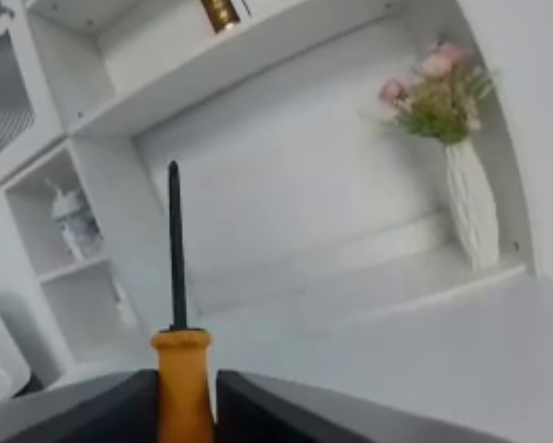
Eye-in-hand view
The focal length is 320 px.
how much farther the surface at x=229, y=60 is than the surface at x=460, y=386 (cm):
20
